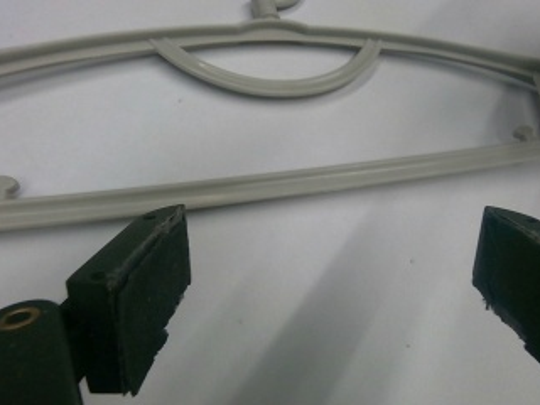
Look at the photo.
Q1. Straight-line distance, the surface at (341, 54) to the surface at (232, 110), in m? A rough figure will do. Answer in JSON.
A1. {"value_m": 0.08}

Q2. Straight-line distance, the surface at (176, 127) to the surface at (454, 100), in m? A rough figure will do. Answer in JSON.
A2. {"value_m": 0.15}

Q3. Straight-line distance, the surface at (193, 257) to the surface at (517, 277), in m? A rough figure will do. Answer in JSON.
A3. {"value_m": 0.10}

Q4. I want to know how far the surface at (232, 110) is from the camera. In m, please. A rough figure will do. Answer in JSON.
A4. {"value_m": 0.18}

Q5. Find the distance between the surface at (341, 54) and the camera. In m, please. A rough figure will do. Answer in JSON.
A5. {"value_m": 0.21}

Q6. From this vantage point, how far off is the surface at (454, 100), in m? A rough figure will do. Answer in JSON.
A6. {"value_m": 0.20}

